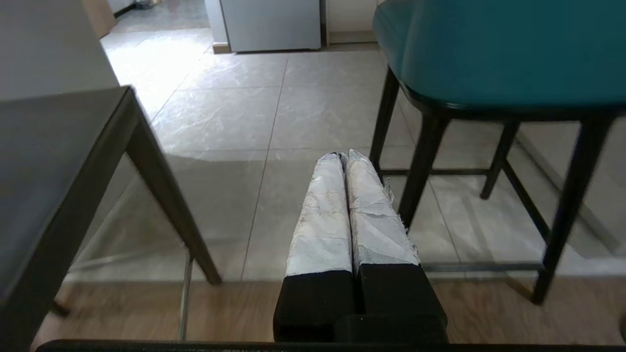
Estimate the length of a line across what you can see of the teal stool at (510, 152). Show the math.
True size ≈ 51.2 cm
Edges: (370, 152), (600, 152)
Size in the image = 600 - 370 = 230 px
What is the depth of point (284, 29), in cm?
209.9
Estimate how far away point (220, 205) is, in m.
1.11
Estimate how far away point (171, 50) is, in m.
2.32
